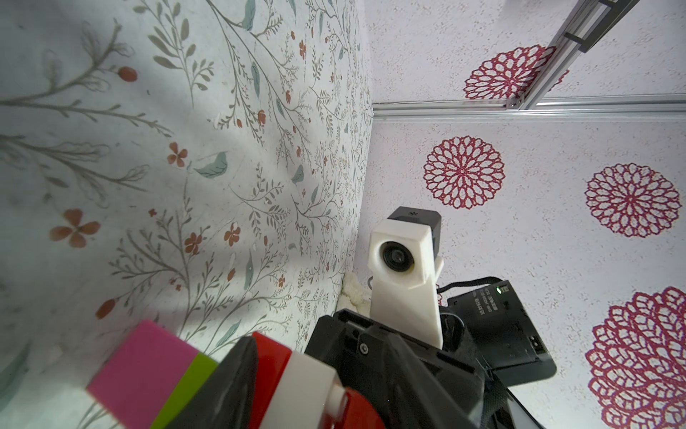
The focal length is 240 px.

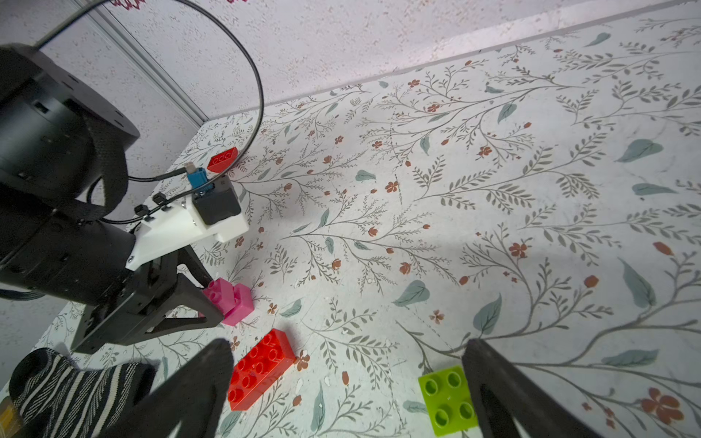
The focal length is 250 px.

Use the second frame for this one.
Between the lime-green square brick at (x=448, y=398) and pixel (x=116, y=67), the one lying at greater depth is pixel (x=116, y=67).
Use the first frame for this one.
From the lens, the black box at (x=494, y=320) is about 18 centimeters away.
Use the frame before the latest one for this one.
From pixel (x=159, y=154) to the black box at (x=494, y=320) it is 24 centimeters.
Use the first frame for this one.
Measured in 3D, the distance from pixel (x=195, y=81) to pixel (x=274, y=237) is 14 centimeters.
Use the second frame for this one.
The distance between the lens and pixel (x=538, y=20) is 36 centimeters.
